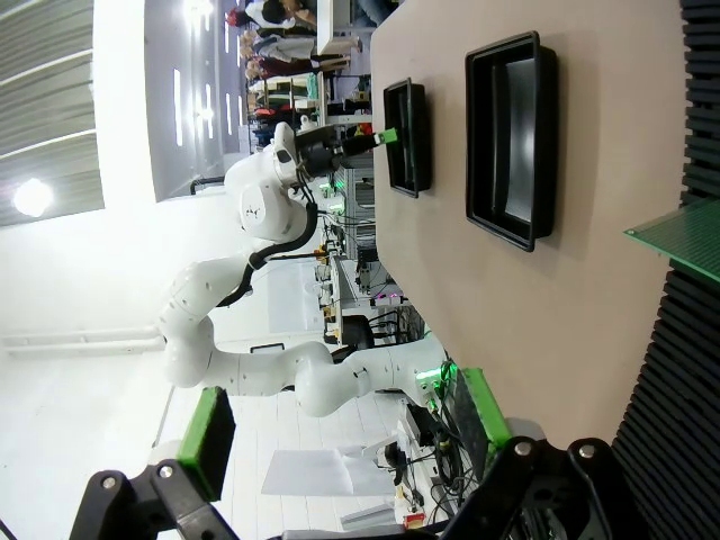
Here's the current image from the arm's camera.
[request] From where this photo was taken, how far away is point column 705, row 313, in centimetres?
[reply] 16.3
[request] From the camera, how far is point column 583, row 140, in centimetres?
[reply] 27.8
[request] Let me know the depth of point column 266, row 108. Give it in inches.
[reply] 152.3
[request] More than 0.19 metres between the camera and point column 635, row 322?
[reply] Yes
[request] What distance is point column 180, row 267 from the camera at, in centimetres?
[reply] 450.5
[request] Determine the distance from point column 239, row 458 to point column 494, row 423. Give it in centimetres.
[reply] 360.9
